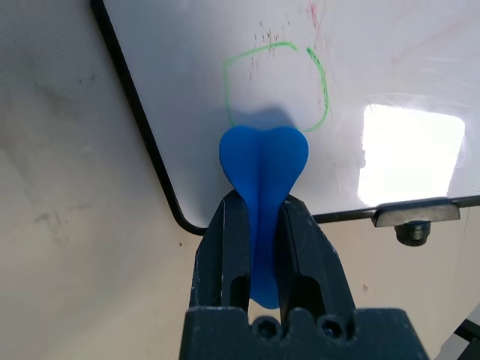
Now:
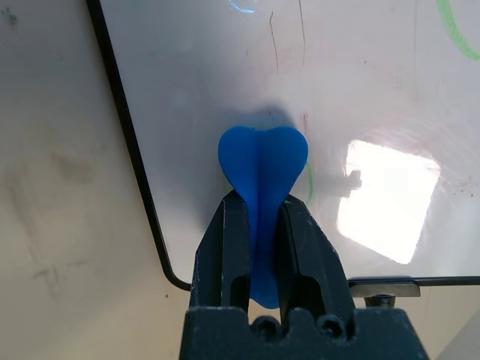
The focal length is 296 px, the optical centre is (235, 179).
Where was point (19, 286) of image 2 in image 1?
[20, 231]
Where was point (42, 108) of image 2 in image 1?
[17, 29]
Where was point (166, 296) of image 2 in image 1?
[180, 244]
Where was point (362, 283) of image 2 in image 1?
[393, 209]
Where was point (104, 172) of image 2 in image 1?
[97, 105]
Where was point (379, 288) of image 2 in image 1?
[413, 213]
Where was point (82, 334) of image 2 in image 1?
[95, 285]
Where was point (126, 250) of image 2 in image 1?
[131, 194]
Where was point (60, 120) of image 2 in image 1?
[40, 44]
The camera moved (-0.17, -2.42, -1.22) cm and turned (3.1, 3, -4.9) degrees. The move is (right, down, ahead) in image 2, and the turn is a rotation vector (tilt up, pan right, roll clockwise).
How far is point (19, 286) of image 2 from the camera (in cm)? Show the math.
Match in image 1: (20, 231)
Lens distortion: small
With the camera's turn undone = (20, 231) rotated by (-3.1, -3, 4.9) degrees = (-12, 230)
Parallax in y = 230 - 286 = -56 px
Pixels from centre = 230 - 179 = 51 px
Depth = (focal length * move down - pixels from centre * move ahead) / parallax = (296 * (-2.42) - 51 * (-1.22)) / (-56) = (-716.32 - (-62.22)) / (-56) = -654.1 / (-56) = 11.7 cm
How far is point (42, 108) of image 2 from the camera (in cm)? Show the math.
Match in image 1: (17, 29)
Lens distortion: small
With the camera's turn undone = (17, 29) rotated by (-3.1, -3, 4.9) degrees = (12, 24)
Parallax in y = 24 - 108 = -84 px
Pixels from centre = 24 - 179 = -155 px
Depth = (focal length * move down - pixels from centre * move ahead) / parallax = (296 * (-2.42) - (-155) * (-1.22)) / (-84) = (-716.32 - 189.1) / (-84) = -905.42 / (-84) = 10.8 cm
